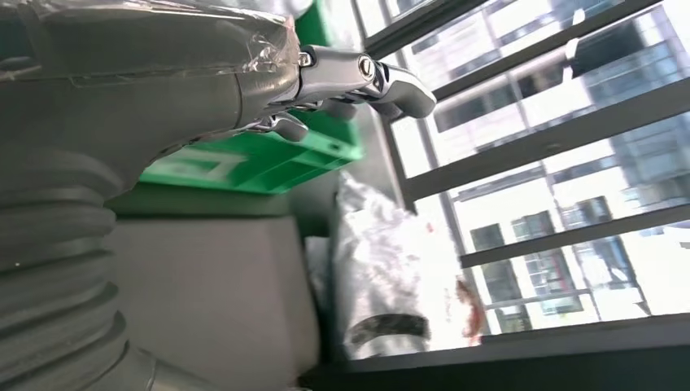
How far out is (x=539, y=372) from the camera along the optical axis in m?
0.218

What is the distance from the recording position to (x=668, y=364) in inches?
7.33

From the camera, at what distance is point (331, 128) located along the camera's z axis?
42.0cm

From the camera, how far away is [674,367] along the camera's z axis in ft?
0.607
